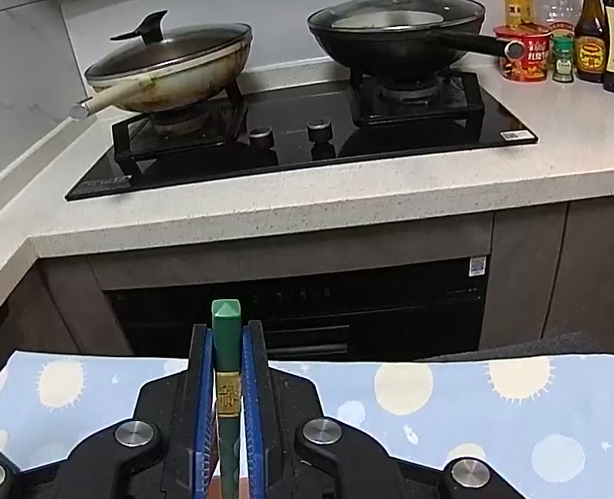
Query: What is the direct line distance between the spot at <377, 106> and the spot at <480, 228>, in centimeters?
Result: I get 31.2 centimeters.
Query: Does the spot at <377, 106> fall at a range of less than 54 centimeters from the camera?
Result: No.
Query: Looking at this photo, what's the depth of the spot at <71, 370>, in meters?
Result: Estimated at 0.451 meters.
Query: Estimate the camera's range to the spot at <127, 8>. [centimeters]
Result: It's about 98.3 centimeters away.
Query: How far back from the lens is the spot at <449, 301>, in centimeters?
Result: The camera is 70.6 centimeters from the spot at <449, 301>.
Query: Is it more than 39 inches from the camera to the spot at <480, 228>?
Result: No.
